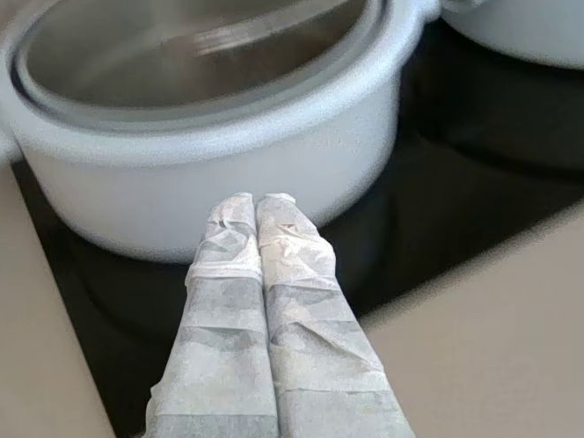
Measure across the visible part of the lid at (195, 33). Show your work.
Actual size ≈ 27.9 cm
Endpoints: (16, 59), (383, 6)
Apparent size = √((383 − 16)² + (59 − 6)²) = 371 px
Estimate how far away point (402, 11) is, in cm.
39.6
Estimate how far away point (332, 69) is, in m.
0.362
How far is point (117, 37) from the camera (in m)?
0.570
